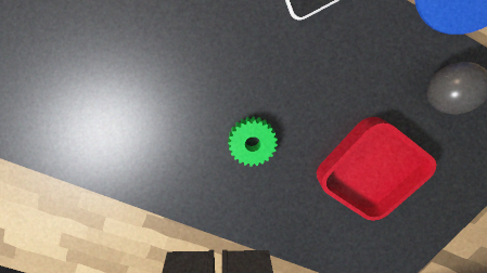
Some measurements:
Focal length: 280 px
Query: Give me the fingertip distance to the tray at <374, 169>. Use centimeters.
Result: 30.0 centimeters
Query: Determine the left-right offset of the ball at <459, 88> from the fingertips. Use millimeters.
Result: right by 211 millimeters
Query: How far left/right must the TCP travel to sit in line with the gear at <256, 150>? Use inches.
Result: right by 1.4 inches
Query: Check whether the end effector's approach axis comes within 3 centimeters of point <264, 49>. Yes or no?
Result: no
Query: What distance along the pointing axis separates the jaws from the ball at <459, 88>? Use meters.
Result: 0.186 meters
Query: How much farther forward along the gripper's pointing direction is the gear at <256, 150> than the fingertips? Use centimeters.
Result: 21.7 centimeters
